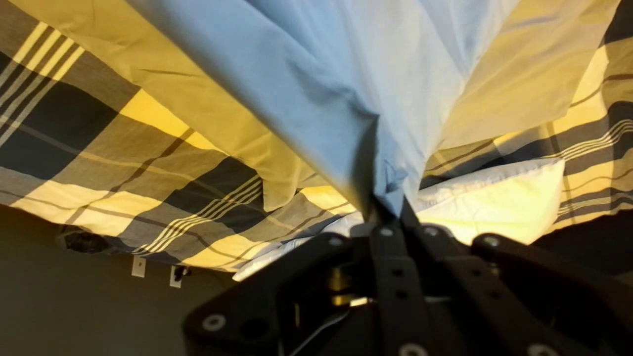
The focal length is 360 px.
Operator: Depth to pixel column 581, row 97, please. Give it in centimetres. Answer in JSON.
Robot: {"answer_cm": 50.5}
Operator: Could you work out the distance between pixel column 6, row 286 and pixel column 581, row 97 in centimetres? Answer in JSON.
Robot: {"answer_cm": 197.5}
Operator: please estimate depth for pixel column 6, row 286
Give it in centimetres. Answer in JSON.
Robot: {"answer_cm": 147.4}
